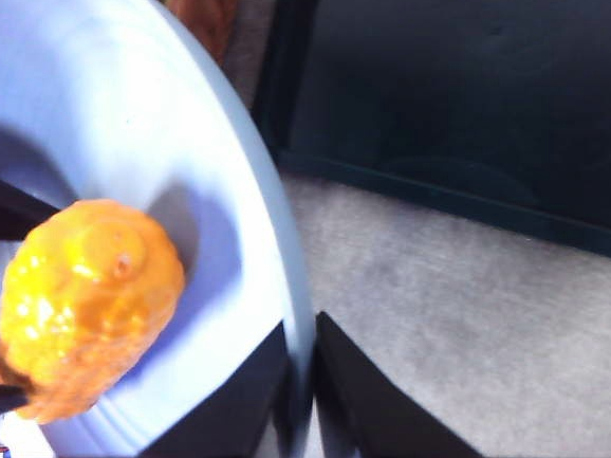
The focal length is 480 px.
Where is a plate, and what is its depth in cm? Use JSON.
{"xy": [96, 98], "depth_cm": 15.5}
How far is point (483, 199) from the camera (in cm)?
21.0
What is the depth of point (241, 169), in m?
0.087
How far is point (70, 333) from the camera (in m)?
0.120
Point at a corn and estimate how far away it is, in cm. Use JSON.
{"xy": [86, 298], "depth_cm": 12.0}
